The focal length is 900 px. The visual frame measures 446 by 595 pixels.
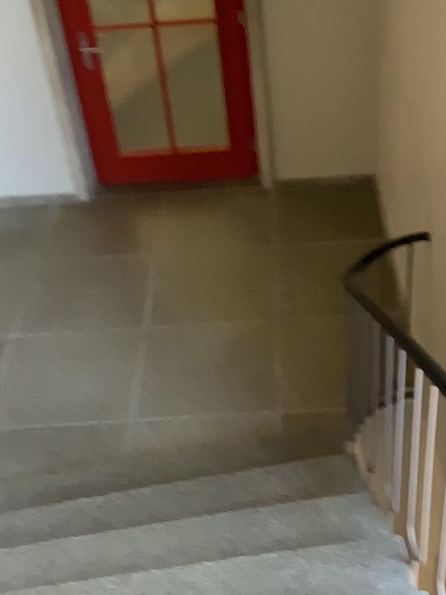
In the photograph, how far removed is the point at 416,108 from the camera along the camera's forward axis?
399 centimetres

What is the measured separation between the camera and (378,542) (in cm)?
312

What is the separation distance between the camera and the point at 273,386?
4.51 meters

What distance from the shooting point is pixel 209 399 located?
450 centimetres

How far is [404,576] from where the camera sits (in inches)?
113

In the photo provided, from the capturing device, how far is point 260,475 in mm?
3848

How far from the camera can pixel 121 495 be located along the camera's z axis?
3867 millimetres

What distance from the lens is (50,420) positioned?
4485 millimetres

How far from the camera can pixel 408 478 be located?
2.88m
